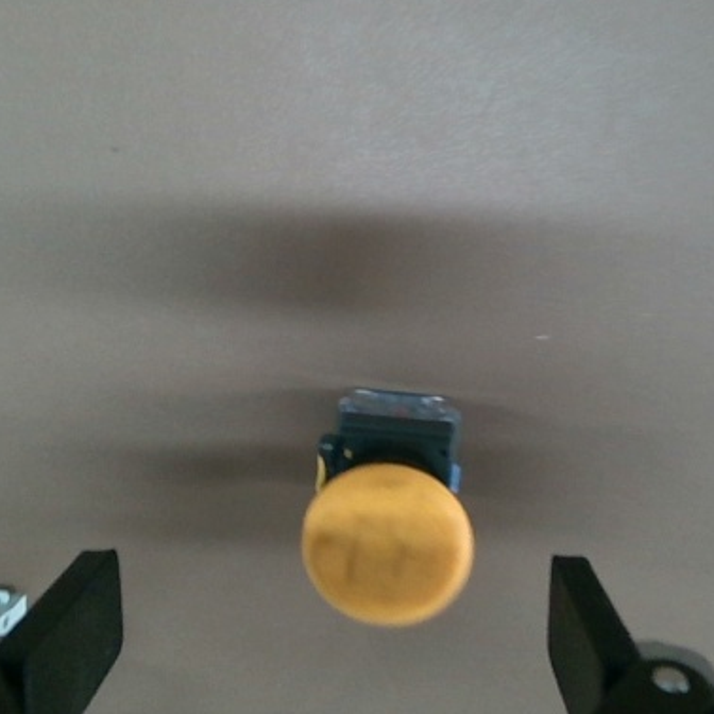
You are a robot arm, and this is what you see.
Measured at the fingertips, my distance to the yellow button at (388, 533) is 15 mm.
